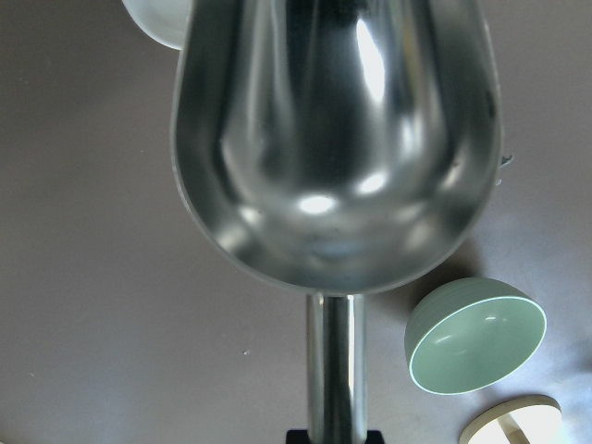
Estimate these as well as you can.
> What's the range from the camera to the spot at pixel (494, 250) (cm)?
around 40.6cm
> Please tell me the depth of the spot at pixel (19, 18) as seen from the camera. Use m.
around 0.241m
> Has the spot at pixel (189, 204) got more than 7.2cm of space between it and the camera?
yes
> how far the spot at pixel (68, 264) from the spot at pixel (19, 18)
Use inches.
around 7.0in
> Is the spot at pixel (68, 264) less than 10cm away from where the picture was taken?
no
